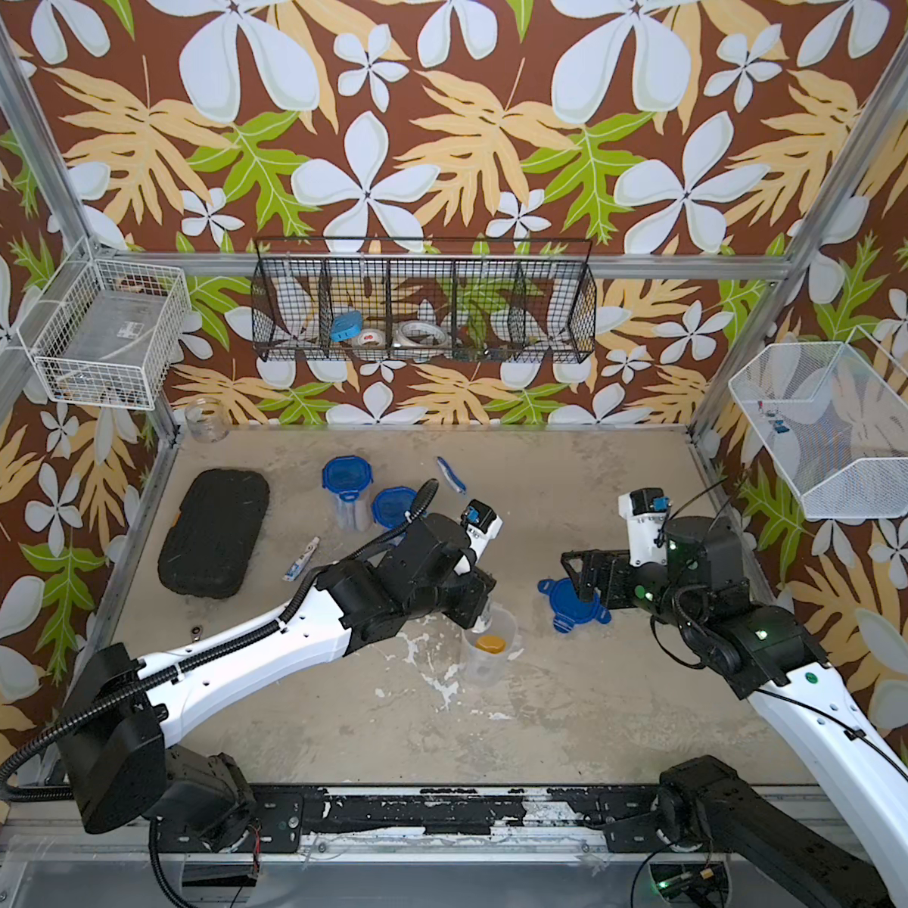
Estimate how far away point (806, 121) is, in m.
0.789
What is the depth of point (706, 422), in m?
1.230
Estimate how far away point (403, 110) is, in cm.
78.1
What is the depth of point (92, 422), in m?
0.990
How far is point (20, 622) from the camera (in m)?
0.793
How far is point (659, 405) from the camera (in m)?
1.228
